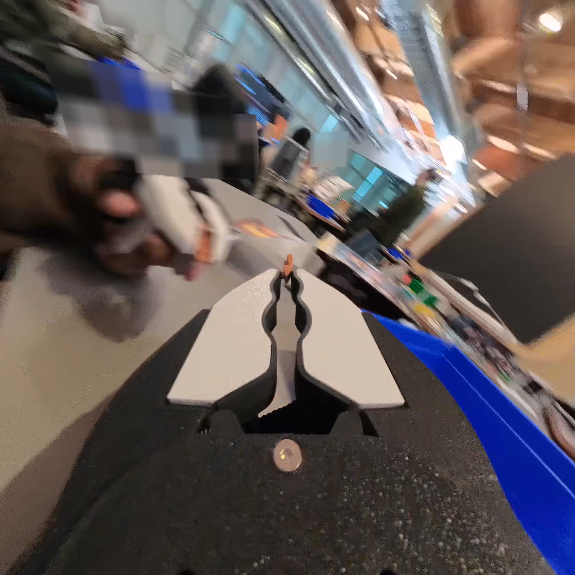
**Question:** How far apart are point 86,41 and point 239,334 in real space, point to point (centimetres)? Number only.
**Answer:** 225.9

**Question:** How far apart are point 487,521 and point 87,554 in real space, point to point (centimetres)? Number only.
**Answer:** 6.9

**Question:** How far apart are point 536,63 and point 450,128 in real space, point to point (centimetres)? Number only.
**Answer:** 96.5

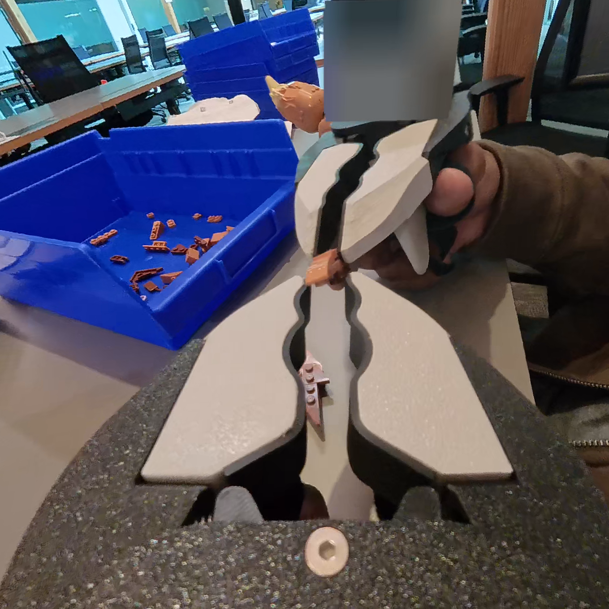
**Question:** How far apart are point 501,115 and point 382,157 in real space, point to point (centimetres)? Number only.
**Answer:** 166.5

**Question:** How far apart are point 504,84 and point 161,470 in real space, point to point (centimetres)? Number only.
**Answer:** 168.7

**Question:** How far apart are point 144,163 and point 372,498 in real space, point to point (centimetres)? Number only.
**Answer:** 44.0

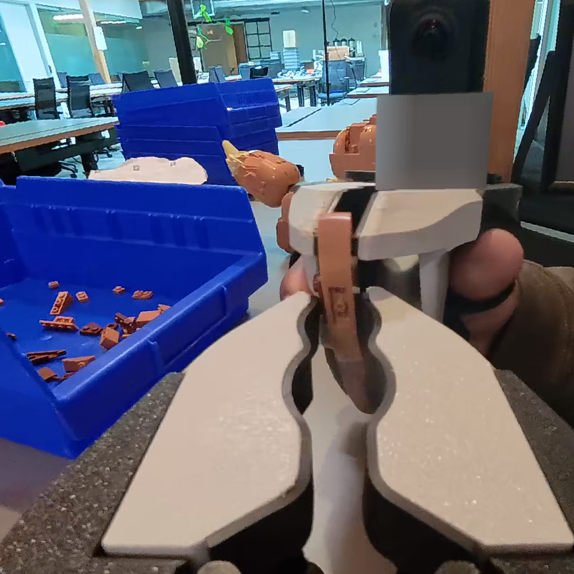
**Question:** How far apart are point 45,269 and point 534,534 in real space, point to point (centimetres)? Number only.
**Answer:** 52.7

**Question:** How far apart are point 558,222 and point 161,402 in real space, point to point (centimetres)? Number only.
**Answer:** 171.4

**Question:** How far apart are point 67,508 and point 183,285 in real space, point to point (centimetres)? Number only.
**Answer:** 36.9

